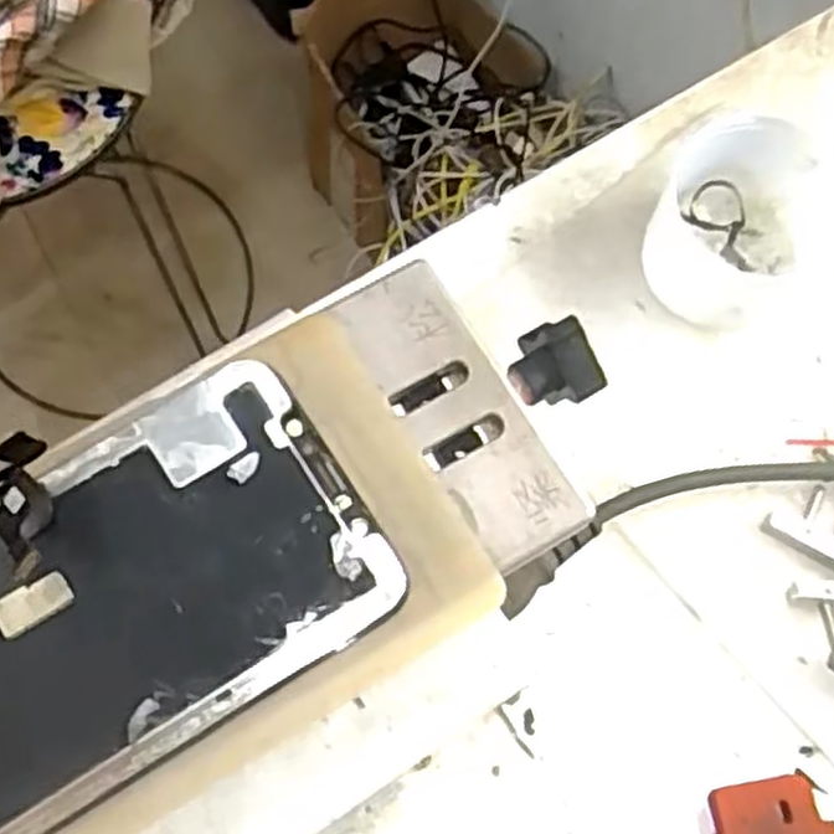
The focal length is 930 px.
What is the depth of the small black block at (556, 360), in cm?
22.6
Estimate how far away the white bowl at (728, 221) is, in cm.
35.8
